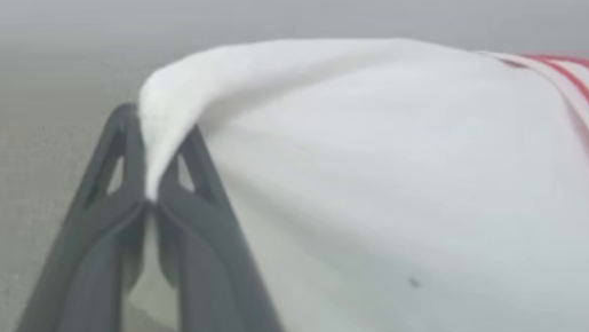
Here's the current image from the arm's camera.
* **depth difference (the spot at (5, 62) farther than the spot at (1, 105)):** 0.141 m
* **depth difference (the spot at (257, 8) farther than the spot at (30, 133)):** 0.144 m
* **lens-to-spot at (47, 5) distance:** 0.481 m
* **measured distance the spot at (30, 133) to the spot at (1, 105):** 0.040 m
